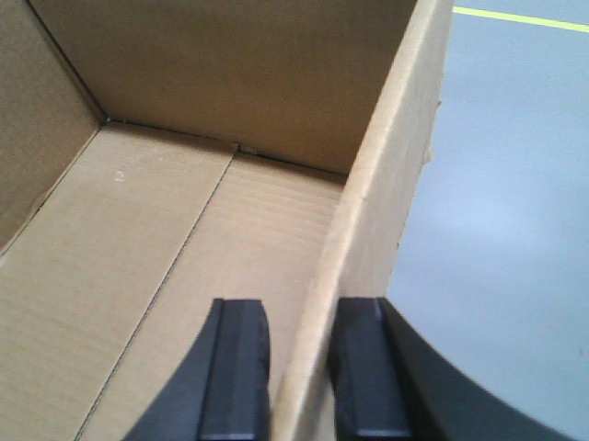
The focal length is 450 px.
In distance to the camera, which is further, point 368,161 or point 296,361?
point 368,161

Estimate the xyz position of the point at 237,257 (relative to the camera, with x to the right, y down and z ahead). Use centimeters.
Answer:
(-4.0, 3.8, 32.4)

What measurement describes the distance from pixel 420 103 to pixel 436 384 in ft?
0.46

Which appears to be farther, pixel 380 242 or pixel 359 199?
pixel 380 242

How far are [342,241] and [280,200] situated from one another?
0.792ft

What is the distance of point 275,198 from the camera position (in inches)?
13.91

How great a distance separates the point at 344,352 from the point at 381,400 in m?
0.01

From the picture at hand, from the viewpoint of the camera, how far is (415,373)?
0.08 m

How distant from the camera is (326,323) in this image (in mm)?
99

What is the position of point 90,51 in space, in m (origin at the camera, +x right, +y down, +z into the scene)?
(-0.152, -0.114, 0.343)

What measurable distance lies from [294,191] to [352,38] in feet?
0.45

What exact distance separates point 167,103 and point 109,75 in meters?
0.05

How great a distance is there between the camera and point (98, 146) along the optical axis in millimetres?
409

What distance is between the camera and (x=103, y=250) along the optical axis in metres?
0.34

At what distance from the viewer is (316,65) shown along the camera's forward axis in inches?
11.10

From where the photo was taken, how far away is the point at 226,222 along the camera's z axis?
0.34m

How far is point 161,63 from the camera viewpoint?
32.6 cm

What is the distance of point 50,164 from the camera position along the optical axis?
37.6cm

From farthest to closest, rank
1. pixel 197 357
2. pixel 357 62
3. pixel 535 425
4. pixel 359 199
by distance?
pixel 357 62 > pixel 359 199 > pixel 197 357 > pixel 535 425

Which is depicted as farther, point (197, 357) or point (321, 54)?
point (321, 54)

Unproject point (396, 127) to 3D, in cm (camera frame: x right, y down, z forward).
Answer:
(3.2, -2.4, 14.3)

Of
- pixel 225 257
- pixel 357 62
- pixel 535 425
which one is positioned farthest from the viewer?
pixel 225 257

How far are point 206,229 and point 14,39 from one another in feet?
0.63
